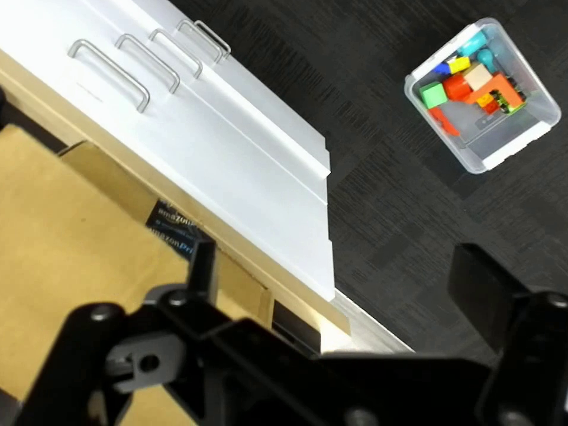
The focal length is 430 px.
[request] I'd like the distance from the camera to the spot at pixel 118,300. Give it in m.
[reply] Estimated at 0.202 meters.
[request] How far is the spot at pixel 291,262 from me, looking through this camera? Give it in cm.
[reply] The depth is 54.2 centimeters.
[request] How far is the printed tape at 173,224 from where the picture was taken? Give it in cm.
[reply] It's roughly 40.5 centimeters from the lens.
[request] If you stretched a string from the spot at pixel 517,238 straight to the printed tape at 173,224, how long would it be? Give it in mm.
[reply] The distance is about 1362 millimeters.
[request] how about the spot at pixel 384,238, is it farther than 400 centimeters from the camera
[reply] no
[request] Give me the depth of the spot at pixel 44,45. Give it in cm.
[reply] Depth: 49.9 centimeters.
